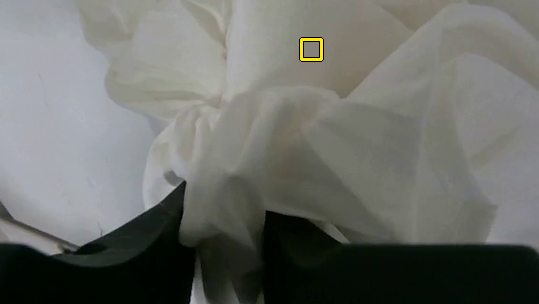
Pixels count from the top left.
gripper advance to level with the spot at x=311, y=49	1.0 in
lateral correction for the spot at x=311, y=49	1.2 in to the right
